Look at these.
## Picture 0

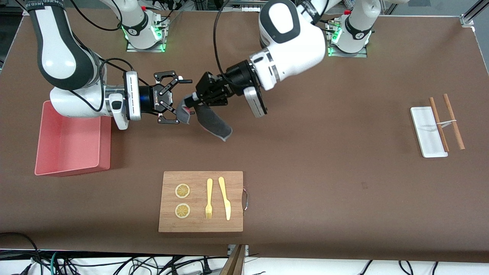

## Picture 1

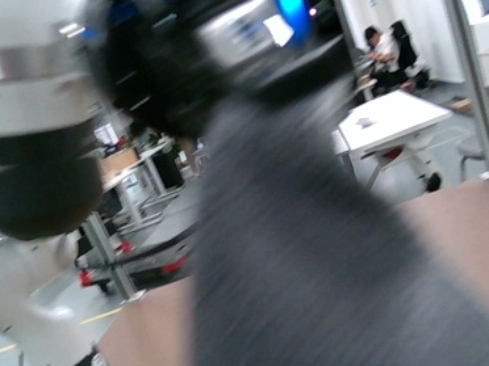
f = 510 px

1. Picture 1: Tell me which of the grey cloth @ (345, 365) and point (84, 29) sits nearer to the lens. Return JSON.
{"value": "grey cloth @ (345, 365)"}
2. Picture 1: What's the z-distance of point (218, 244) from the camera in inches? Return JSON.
{"value_in": 4.9}
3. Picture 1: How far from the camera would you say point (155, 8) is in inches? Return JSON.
{"value_in": 8.7}
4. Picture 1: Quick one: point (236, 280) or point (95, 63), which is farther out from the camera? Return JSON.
{"value": "point (95, 63)"}
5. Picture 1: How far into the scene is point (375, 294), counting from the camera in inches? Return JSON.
{"value_in": 4.4}
